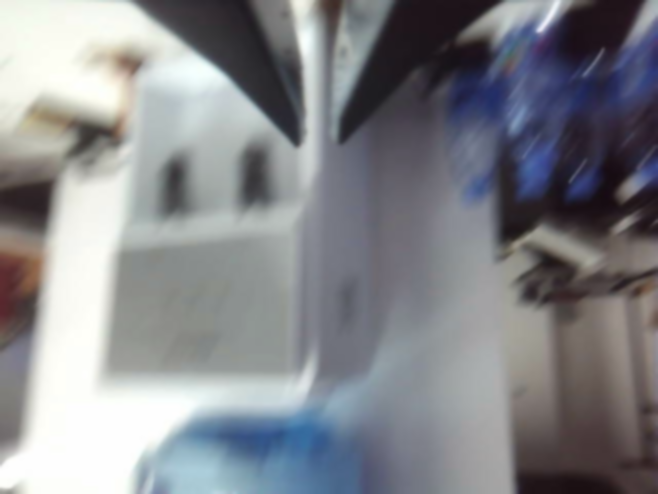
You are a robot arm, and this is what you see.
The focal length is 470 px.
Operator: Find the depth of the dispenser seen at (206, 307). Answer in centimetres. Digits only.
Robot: 47.9
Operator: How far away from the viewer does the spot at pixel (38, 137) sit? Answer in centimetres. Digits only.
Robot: 73.4
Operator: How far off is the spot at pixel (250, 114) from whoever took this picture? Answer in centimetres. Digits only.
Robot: 58.2
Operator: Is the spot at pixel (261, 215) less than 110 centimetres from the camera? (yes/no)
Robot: Yes
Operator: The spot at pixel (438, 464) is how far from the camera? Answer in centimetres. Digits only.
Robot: 61.8
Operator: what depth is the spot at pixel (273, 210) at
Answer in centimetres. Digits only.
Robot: 49.9
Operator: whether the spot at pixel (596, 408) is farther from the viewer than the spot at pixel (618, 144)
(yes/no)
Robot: Yes
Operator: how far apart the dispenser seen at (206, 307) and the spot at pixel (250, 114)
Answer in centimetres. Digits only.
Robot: 25.1
